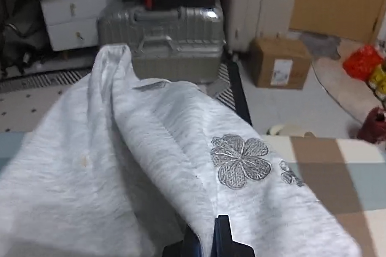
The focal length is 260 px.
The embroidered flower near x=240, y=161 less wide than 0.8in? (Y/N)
N
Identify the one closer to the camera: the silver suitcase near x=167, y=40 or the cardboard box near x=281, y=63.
the silver suitcase
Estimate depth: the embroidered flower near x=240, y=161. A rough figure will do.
approximately 17cm
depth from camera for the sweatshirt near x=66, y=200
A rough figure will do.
approximately 15cm
